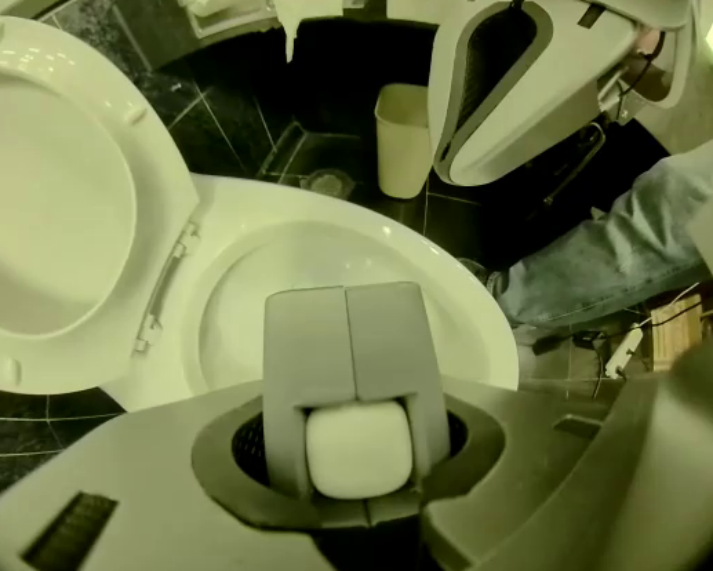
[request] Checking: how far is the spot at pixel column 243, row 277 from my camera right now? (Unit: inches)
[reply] 12.7 inches
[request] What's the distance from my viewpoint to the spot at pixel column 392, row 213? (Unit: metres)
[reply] 0.720 metres
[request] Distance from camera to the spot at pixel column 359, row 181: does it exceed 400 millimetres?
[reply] yes
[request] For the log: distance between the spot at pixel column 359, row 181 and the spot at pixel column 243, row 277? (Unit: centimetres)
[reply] 64.1 centimetres
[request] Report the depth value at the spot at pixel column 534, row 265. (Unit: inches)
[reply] 17.8 inches
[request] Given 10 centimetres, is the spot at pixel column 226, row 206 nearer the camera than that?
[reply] no
